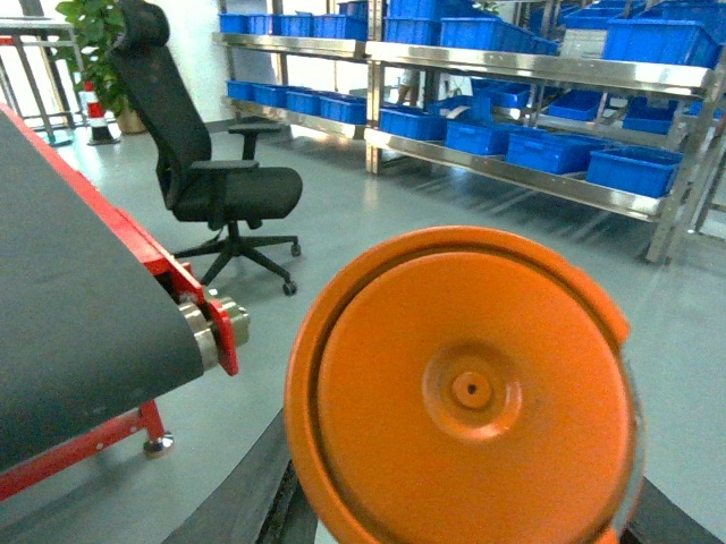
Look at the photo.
Prompt: Which of the surface at <624, 410> and the surface at <20, 427> is at the front, depth-wise?
Response: It looks like the surface at <624, 410> is nearer.

Prompt: If I'm looking through this camera, how far away is the orange cap at <459, 397>?
Response: It's about 2.6 in away.

Prompt: Find the distance between the surface at <86, 184> and the camera.
Response: Approximately 33.5 in.

Prompt: What distance is the surface at <125, 238> from the camera at?
Response: Around 25.7 in.

Prompt: Is the surface at <349, 332> less than 1 in away from where the picture was taken? Yes or no?
Response: No

Prompt: Between the orange cap at <459, 397> and the surface at <339, 296>, how far is it?
Response: My estimate is 0.9 in.

Prompt: how far is it the surface at <624, 410> to the surface at <408, 274>
Response: About 1.4 in, straight-line.

Prompt: Could you estimate how far the surface at <339, 296> is from the camera?
Response: That's 2.6 in.

